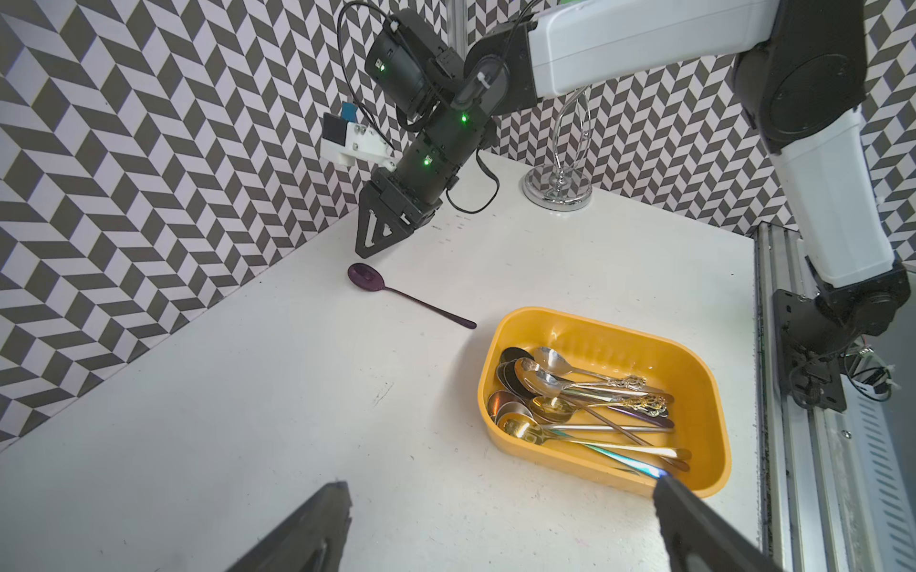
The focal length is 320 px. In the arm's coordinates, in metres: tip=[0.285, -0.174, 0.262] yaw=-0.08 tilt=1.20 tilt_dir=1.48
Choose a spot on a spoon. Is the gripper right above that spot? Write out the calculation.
Spoon: at (411, 300)
Where the gripper would land: (473, 568)
Gap right in the image ≈ -0.093 m
Gap up in the image ≈ 0.296 m
Image right, in the arm's axes = (cos(yaw), sin(yaw)) = (cos(-0.08), sin(-0.08)) = (0.997, -0.080)
Image up, in the arm's axes = (-sin(yaw), cos(yaw)) = (0.080, 0.997)
Move = gap right × image right + gap up × image up = -0.093 × (0.997, -0.080) + 0.296 × (0.080, 0.997) = (-0.069, 0.303) m
Goal = tip + move = (0.285, -0.174) + (-0.069, 0.303) = (0.216, 0.129) m
Length of the move = √((-0.069)² + 0.303²) = 0.311 m
Lined up (within 0.02 m)? 0.311 ≥ 0.02, so no
